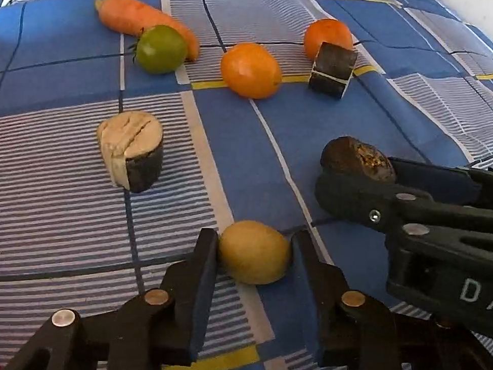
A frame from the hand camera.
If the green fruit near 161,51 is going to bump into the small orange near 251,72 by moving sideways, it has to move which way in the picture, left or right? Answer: right
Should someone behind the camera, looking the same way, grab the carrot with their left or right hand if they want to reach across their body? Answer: right
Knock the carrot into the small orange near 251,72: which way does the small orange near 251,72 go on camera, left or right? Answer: right
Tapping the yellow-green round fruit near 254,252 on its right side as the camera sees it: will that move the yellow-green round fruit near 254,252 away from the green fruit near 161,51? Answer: no
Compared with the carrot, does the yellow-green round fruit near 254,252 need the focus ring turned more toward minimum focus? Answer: yes
